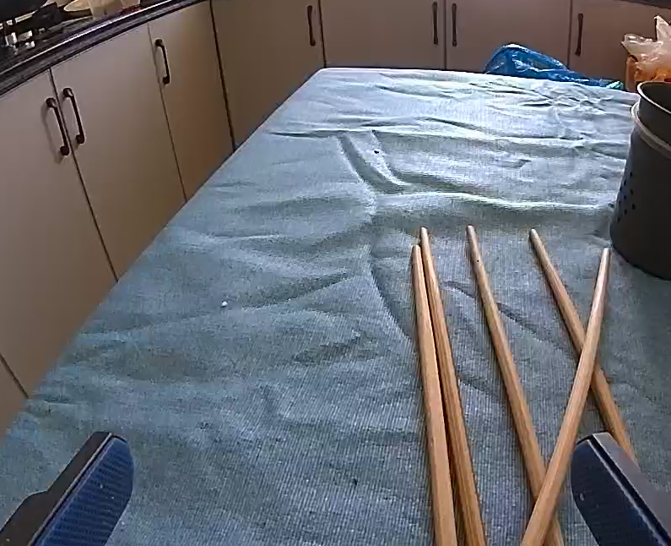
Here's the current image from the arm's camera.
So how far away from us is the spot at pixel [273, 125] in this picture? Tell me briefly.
The spot at pixel [273, 125] sits 48 cm from the camera.
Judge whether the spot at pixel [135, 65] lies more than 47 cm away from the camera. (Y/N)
Y
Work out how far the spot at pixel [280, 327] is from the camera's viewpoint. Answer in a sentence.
In this image, the depth of the spot at pixel [280, 327] is roughly 26 cm.
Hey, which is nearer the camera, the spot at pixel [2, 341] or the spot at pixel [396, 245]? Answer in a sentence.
Of the spot at pixel [2, 341] and the spot at pixel [396, 245], the one in front from the camera's view is the spot at pixel [396, 245].
